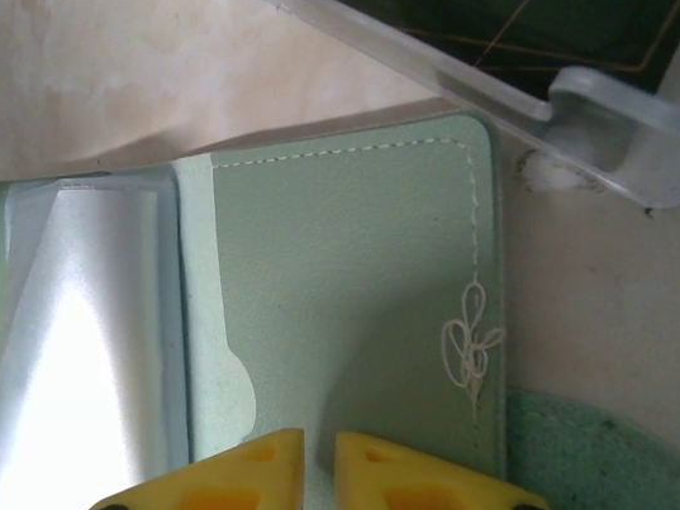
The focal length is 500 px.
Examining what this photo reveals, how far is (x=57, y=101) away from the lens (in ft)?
0.496

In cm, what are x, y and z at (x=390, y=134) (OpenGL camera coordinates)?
(0.8, 2.0, -8.4)

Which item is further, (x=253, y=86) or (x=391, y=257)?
(x=253, y=86)

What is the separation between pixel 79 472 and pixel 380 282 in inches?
3.22

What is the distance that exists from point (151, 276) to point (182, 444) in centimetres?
4.1

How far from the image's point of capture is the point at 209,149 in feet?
0.374

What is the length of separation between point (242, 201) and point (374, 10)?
0.046m

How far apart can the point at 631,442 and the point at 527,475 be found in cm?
1.6

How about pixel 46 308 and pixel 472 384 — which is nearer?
pixel 472 384

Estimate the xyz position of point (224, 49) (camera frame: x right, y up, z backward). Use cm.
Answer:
(-2.6, 4.5, -11.0)

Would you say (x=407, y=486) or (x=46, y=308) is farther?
(x=46, y=308)

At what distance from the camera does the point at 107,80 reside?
0.136m

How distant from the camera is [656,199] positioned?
0.219 ft

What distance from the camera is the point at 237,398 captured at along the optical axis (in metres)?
0.107

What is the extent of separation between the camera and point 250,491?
0.226 ft

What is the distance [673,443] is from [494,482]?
0.078 feet

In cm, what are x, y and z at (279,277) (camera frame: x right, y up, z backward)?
(-1.2, -0.5, -9.8)

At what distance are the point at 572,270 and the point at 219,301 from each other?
0.231ft

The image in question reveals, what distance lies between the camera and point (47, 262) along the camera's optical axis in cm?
10.5

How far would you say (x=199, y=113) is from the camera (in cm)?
11.5

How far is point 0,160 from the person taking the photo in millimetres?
176
